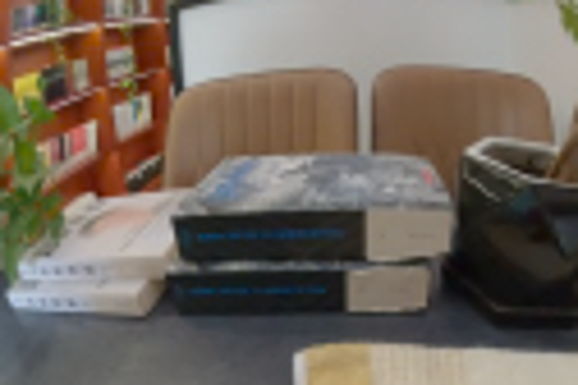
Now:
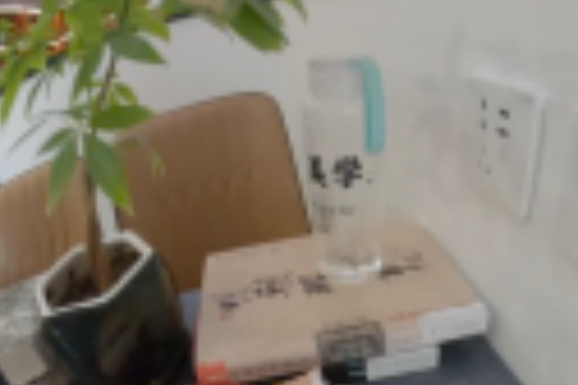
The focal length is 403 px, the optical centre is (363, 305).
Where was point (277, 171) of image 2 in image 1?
hidden
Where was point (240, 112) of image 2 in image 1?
[516, 90]
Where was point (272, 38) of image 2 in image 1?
out of view
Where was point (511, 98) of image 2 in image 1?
out of view
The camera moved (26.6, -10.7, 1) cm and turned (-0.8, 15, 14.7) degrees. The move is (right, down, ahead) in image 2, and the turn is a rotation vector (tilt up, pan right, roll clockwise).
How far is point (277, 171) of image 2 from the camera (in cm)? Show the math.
Match in image 1: hidden, so can't triangulate
Depth ≈ 83.6 cm
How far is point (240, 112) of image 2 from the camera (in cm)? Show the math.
Match in image 1: (516, 90)
Lens distortion: too large to triangulate
Depth ≈ 75.8 cm
